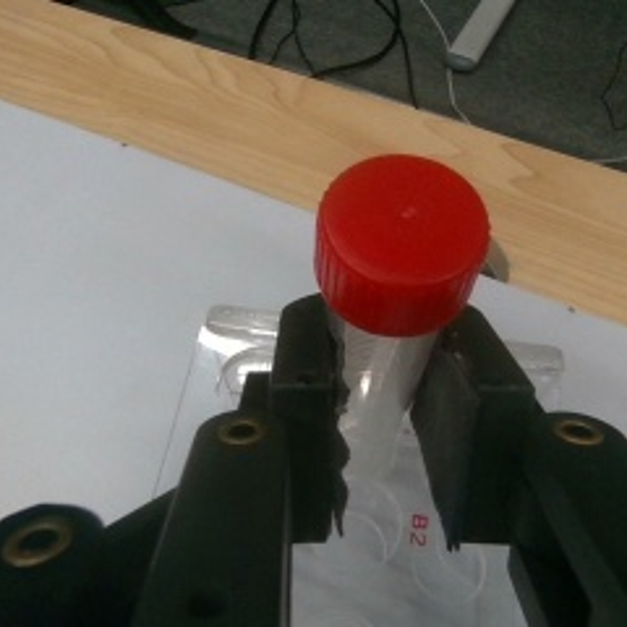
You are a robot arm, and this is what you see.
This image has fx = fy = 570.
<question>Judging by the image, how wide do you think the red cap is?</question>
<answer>Around 0.017 m across.</answer>
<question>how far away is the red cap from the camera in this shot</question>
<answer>It's about 0.056 m away.</answer>
